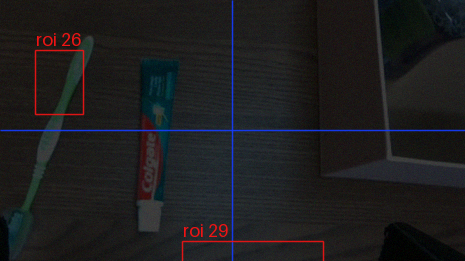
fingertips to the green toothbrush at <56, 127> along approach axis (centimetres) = 20
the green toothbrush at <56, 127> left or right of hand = left
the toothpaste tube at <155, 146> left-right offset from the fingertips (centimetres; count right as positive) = -3
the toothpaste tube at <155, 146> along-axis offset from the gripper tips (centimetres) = 19
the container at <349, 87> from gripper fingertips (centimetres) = 23
